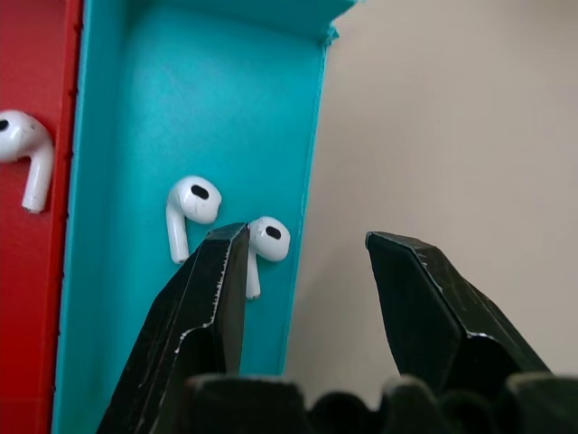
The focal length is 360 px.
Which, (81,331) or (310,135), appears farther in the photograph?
(310,135)

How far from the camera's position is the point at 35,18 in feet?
0.369

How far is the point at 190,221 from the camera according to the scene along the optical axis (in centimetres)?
12.7

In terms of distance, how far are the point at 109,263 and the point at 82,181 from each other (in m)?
0.036

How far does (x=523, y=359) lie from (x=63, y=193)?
0.106m

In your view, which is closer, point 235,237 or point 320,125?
point 235,237

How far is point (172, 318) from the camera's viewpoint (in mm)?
63

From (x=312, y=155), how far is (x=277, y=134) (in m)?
0.016

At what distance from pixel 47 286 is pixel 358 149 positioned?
0.115 m

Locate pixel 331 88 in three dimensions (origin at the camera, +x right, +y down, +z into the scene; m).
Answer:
(0.019, -0.051, 0.141)

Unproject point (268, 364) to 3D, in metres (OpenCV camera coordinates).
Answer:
(-0.006, 0.058, 0.139)

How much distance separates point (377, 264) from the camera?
98mm

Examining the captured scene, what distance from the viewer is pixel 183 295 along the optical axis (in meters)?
0.066

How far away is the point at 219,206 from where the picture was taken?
0.125 meters

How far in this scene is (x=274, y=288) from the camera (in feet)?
0.454

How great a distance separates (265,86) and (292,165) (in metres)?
0.031

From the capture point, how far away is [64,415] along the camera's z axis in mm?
97

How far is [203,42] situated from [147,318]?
0.103 m

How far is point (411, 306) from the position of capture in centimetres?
7.5

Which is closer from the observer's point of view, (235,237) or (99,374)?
(235,237)

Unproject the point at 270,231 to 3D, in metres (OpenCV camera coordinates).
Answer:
(-0.005, 0.006, 0.127)
